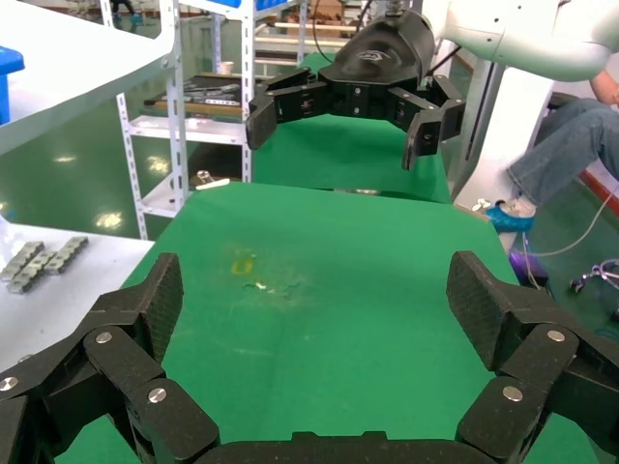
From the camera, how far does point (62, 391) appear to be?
0.304 ft

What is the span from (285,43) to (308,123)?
3.981 ft

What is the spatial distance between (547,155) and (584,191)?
5.387 feet

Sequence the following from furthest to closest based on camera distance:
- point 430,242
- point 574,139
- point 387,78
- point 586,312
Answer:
point 586,312
point 574,139
point 430,242
point 387,78

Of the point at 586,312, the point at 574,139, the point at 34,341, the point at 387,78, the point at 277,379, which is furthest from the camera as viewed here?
the point at 586,312

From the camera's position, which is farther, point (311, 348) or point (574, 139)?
point (574, 139)

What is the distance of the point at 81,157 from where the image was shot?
8.919 ft

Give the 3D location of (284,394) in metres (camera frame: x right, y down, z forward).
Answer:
(-0.028, 0.181, 0.462)

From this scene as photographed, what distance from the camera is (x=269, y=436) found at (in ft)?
1.37

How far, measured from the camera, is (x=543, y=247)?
232.7 centimetres

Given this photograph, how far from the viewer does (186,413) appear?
0.266 feet

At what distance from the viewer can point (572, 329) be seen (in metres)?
0.11

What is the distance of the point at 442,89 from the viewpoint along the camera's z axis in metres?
0.30

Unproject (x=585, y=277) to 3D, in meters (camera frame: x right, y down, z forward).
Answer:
(1.266, 0.212, 1.996)

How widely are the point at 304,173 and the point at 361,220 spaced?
629 mm

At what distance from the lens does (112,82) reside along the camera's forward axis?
513 millimetres

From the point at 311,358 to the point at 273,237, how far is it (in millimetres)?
264

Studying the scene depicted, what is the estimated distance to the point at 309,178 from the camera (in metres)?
1.40

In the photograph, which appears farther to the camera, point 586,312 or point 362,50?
point 586,312

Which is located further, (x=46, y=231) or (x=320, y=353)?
(x=46, y=231)

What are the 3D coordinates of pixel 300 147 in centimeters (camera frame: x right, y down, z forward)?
(-3.1, -27.0, 135.0)

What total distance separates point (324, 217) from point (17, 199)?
7.166 feet

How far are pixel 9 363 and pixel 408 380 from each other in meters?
0.56
